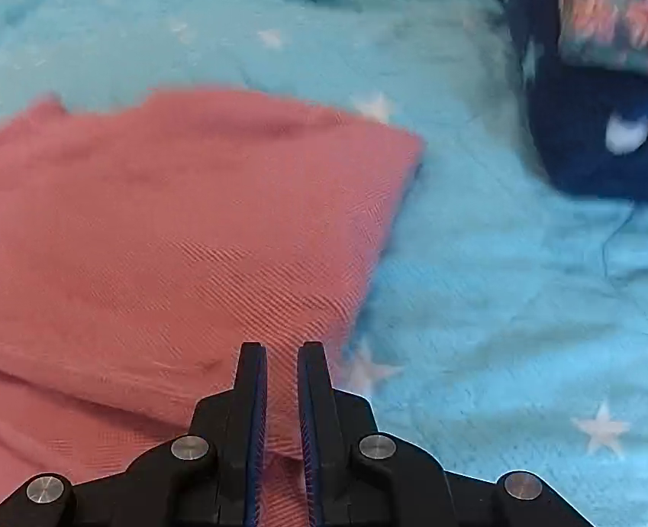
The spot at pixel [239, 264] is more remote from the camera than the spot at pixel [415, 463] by 0.092 m.
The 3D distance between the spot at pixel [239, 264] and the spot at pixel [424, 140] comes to 0.112 m.
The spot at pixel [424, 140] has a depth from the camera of 0.219 m.
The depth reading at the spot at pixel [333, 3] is 0.489 m.
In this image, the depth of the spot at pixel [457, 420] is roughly 0.142 m.
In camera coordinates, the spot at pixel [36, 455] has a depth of 0.133 m.
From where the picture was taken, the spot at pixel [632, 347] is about 0.146 m away.
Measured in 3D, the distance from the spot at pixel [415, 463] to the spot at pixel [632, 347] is 0.122 m.
